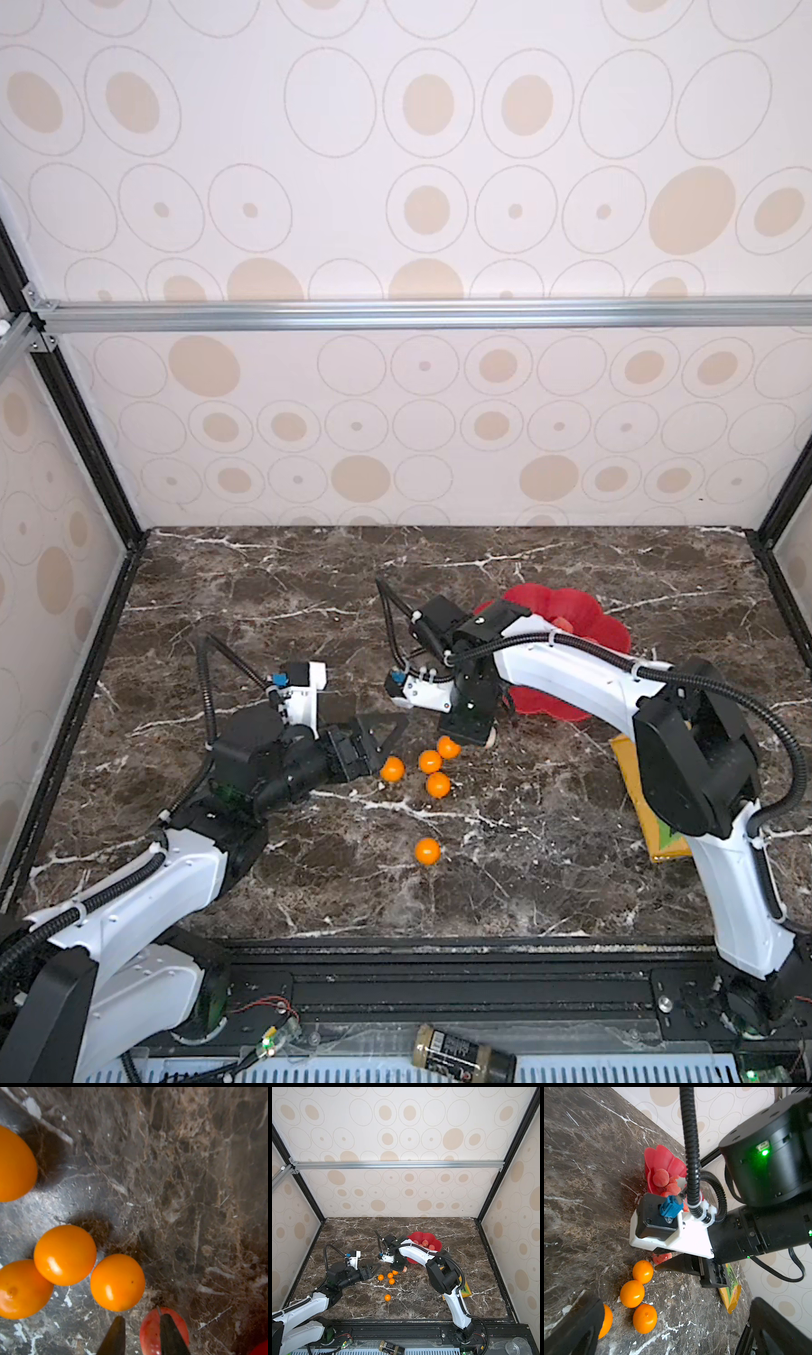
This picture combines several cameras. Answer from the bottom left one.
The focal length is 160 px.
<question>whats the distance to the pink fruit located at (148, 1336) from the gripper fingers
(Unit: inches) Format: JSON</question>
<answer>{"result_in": 0.7}</answer>
